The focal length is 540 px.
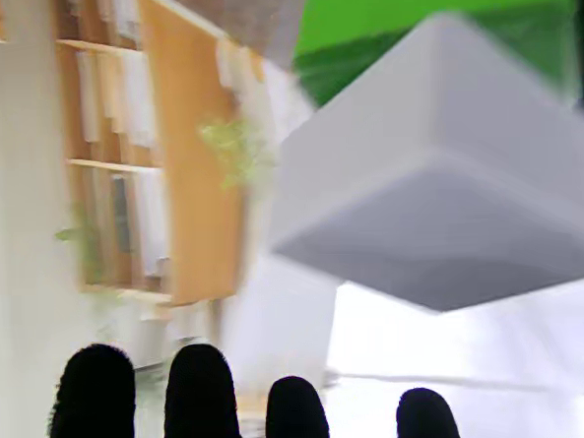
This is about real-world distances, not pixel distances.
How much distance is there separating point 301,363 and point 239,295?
221mm

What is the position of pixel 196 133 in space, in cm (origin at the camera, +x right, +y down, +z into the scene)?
(-11.0, -10.0, 65.0)

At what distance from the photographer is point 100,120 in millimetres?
528

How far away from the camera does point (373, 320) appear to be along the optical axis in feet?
6.053

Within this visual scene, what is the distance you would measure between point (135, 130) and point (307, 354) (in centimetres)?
47.9

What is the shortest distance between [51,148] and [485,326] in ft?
5.283

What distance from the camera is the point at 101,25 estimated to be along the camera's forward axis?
55.7cm

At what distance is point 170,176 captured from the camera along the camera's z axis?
594 mm

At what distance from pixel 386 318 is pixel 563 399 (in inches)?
25.17

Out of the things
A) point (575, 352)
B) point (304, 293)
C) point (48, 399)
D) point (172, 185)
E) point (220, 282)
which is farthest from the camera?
point (575, 352)

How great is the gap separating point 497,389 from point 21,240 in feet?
5.498

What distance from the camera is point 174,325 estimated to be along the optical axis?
57.8cm

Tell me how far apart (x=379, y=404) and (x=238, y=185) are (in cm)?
135.6

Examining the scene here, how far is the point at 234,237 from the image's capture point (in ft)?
2.263

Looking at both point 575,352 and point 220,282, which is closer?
point 220,282

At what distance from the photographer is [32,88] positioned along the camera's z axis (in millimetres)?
471

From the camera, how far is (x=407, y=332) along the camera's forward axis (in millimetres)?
1819

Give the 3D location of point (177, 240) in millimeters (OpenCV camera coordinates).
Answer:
(-119, 24, 585)

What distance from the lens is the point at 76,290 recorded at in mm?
466

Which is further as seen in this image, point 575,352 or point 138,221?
point 575,352

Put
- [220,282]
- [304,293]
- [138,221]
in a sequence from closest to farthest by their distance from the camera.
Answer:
1. [138,221]
2. [220,282]
3. [304,293]

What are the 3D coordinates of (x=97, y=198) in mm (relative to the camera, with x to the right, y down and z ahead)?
(-174, -18, 503)
